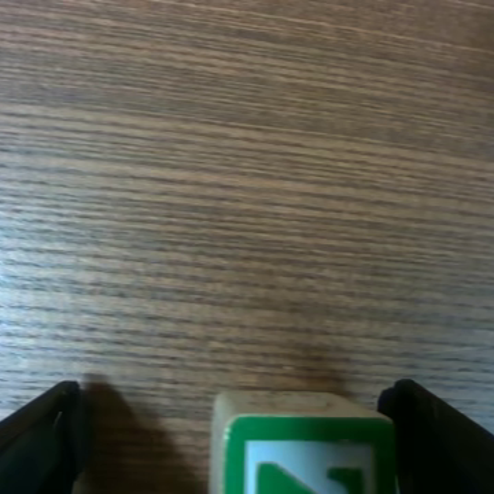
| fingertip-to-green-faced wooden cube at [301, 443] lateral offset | right: 0.4 inches |
